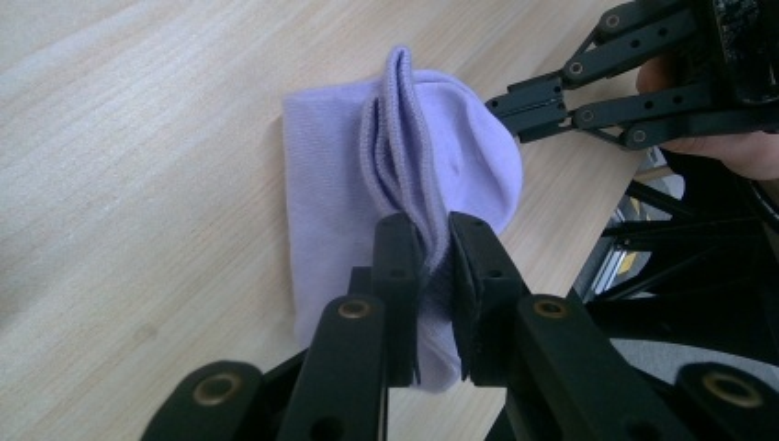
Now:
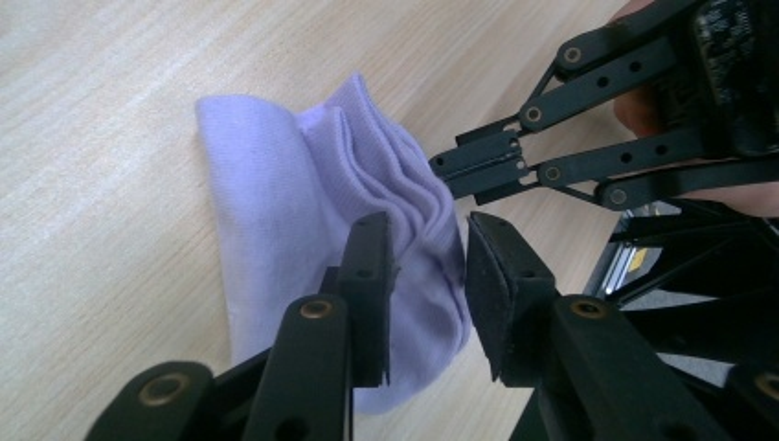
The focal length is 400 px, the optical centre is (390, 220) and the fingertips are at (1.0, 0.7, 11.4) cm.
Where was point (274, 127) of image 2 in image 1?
[365, 91]
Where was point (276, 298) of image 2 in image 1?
[365, 219]
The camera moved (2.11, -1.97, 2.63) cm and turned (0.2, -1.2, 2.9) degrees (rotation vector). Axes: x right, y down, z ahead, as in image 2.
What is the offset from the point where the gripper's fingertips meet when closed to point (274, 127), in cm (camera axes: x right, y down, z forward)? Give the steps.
In image 1: (365, 91)
Lens distortion: small
With the camera's turn undone = (365, 91) rotated by (-0.2, 1.2, -2.9) degrees = (367, 94)
Shift in x = 367 - 274 = 93 px
Pixels from centre = 367 - 390 = -23 px
Depth = (focal length * move right - pixels from centre * move ahead) / shift = (400 * 2.11 - (-23) * 2.63) / 93 = (844 - (-60.49)) / 93 = 904.49 / 93 = 9.7 cm
Right of the camera = (x - centre x) * depth / focal length = (274 - 390) * 9.7 / 400 = -2.8 cm
Down from the camera = (y - centre y) * depth / focal length = (127 - 220) * 9.7 / 400 = -2.3 cm
Offset = (right, down, depth) - fingertips = (-2.8, -2.3, 9.7) - (1.0, 0.7, 11.4) = (-3.8, -3.0, -1.7) cm
Between the fingers? no
